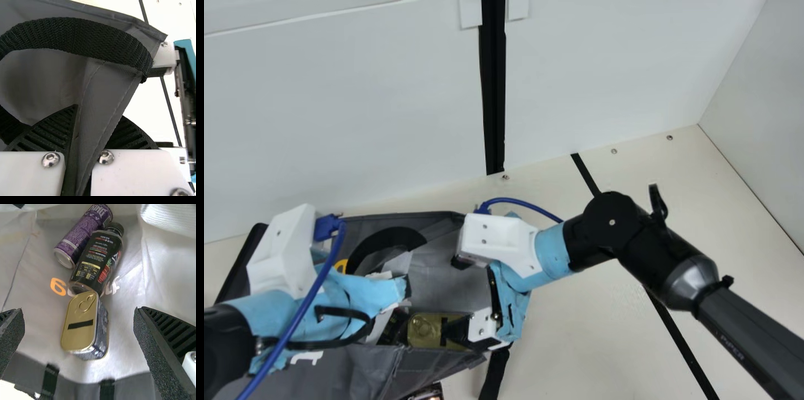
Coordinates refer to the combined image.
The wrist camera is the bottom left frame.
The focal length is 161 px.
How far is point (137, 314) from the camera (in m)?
0.108
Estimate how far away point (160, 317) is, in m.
0.099
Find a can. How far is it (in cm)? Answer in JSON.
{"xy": [82, 239], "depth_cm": 32.0}
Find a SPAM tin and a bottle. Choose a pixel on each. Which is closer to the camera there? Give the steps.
SPAM tin: at (79, 326), depth ~ 25.0 cm
Bottle: at (94, 260), depth ~ 28.2 cm
Compare the depths: 25.0 < 28.2
Answer: SPAM tin
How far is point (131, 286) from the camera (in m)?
0.322
